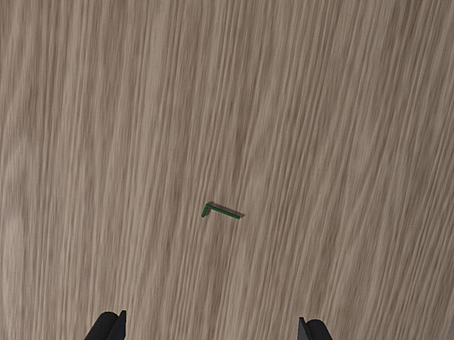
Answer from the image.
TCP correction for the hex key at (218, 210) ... right by 1 millimetre, up by 6 millimetres
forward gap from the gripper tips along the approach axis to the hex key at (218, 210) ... 188 millimetres
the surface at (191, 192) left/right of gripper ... left
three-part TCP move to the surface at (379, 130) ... right by 170 millimetres, up by 90 millimetres, forward by 193 millimetres
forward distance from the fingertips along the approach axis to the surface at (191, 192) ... 190 millimetres
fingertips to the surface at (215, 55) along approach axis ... 188 millimetres
